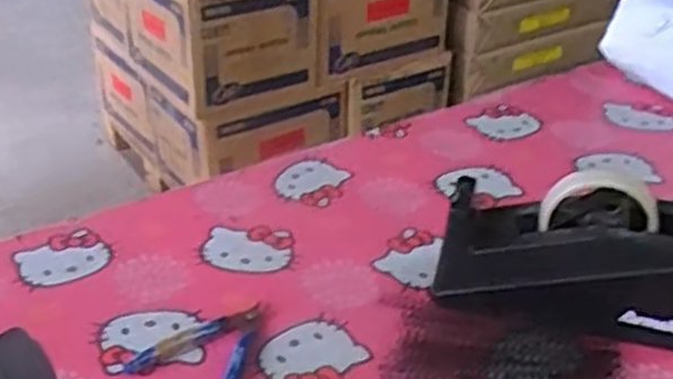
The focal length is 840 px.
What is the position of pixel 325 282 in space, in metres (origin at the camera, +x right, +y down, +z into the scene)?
(-0.009, 0.080, 0.721)

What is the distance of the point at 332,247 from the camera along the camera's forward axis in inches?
30.12

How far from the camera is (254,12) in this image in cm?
206.9

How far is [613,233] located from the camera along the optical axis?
0.640 metres

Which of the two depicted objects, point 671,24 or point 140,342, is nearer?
point 140,342

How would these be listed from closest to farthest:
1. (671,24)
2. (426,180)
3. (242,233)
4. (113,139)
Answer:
(242,233) → (426,180) → (671,24) → (113,139)

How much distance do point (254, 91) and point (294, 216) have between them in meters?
1.391

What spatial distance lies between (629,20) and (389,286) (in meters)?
0.554

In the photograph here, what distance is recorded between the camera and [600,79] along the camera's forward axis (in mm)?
1095

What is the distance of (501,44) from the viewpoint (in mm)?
2678

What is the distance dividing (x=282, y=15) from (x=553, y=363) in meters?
1.623

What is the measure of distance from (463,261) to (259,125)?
1613 millimetres

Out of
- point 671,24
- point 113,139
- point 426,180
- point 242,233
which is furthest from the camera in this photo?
point 113,139

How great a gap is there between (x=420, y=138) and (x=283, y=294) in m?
0.322

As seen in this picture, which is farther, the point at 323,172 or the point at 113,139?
the point at 113,139

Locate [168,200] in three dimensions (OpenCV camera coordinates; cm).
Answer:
(-16.7, 1.1, 82.9)

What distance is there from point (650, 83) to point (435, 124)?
0.923 feet

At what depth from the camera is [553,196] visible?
0.663m

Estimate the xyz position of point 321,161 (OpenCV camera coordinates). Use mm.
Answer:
(-16, -30, 898)

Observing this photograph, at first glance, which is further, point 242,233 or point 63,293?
point 242,233

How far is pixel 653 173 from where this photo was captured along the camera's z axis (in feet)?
2.932

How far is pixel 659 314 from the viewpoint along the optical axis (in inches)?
25.21

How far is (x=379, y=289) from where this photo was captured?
2.338 feet
